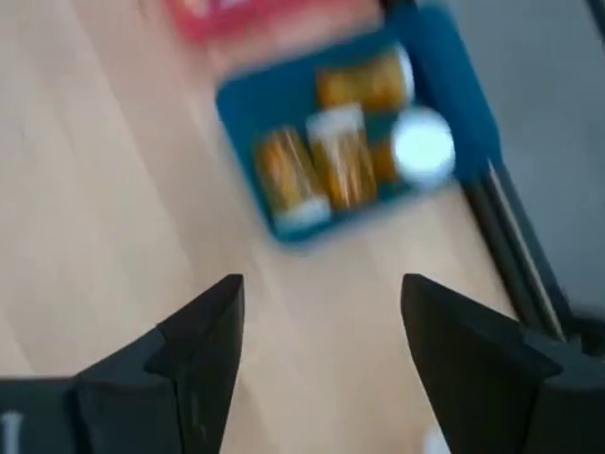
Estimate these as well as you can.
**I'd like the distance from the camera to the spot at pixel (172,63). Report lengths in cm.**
Approx. 32.4 centimeters

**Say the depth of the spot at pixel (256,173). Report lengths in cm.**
Approx. 30.2 centimeters

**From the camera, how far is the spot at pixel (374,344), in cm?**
Approx. 35.2 centimeters

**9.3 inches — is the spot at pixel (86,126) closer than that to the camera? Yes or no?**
No

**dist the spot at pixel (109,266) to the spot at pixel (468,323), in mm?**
Approx. 288 millimeters

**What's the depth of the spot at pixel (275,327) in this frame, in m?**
Approx. 0.332 meters

